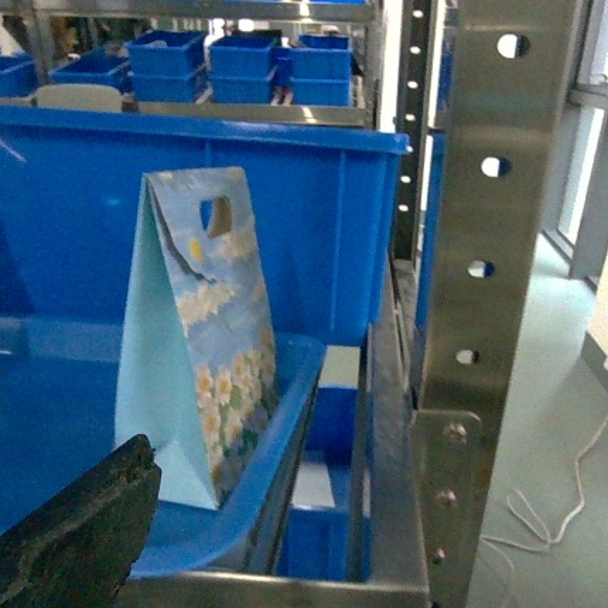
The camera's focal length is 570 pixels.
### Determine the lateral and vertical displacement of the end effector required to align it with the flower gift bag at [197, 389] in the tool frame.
7.4 cm to the left, 7.6 cm down

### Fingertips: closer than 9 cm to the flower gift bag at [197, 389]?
no

